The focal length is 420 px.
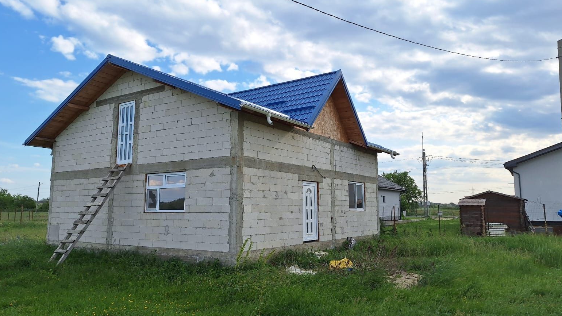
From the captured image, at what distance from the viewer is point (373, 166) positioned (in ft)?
56.0

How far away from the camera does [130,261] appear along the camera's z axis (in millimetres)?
10763

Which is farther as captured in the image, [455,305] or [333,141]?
[333,141]

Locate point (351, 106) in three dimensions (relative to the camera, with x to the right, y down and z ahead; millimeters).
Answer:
(2469, -1793, 14549)

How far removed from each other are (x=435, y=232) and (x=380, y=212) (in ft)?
66.6

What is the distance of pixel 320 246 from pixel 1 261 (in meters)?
8.78

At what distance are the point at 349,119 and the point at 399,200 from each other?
2904cm

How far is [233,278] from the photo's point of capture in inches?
334

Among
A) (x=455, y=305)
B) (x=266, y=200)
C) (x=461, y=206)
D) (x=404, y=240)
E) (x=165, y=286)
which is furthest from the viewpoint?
(x=461, y=206)

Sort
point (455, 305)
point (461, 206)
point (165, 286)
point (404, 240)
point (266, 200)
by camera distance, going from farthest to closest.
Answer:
point (461, 206)
point (404, 240)
point (266, 200)
point (165, 286)
point (455, 305)

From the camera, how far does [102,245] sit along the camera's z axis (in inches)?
493

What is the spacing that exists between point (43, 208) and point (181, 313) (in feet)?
198

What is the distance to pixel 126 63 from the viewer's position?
39.3 ft

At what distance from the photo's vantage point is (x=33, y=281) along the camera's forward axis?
9.14m

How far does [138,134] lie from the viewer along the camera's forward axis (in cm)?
1229

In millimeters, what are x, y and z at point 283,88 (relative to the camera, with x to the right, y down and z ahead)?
(72, -2467, 14767)

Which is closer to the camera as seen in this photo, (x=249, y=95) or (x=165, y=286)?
(x=165, y=286)

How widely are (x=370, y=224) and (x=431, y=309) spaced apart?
943cm

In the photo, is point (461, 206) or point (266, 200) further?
point (461, 206)

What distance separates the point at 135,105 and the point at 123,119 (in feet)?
2.29

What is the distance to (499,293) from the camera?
8.09 metres

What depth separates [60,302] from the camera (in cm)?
755

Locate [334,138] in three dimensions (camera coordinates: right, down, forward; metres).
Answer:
(1.88, -0.67, 14.57)
